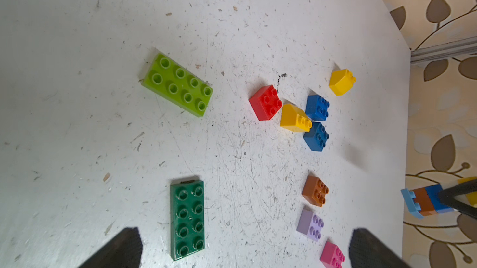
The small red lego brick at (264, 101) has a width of 36 millimetres.
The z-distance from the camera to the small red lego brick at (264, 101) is 265 millimetres.
